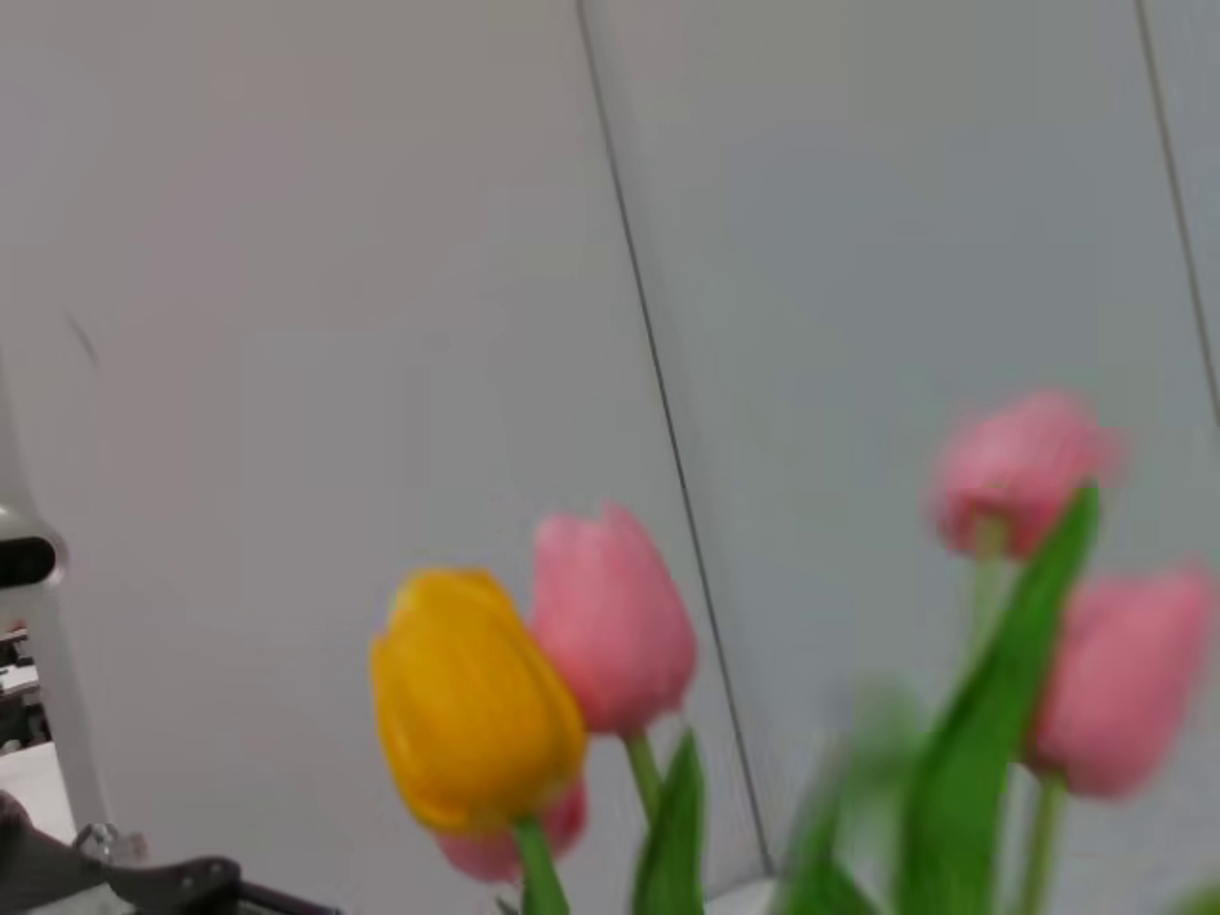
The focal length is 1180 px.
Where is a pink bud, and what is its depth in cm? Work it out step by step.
Position in the image: (612, 624)
Edge pixels: (557, 515), (657, 715)
Size in the image = sqrt((657 - 557)^2 + (715 - 515)^2) = 224 px
Real size: about 4.3 cm
Distance = focal length * real size / size in the image = 1180 * 4.3 / 224 = 22.7 cm
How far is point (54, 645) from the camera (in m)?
0.62
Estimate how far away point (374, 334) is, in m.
0.69
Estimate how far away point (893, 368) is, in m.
0.59
